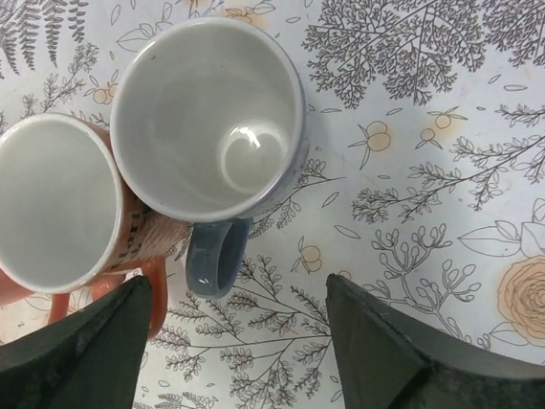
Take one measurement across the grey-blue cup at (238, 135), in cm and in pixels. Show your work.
Physical size ≈ 6.4 cm
Edge pixels: (138, 196), (304, 97)
Apparent size = √((304 − 138)² + (196 − 97)²) = 193 px
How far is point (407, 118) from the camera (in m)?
0.201
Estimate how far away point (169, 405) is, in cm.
23.9
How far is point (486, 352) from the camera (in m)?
0.079
